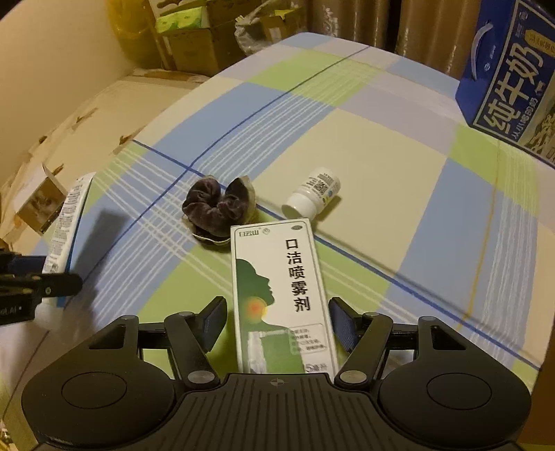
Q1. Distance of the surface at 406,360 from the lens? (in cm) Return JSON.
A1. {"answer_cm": 13.6}

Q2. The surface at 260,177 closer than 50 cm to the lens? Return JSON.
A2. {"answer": true}

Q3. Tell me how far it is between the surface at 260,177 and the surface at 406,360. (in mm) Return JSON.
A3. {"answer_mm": 191}

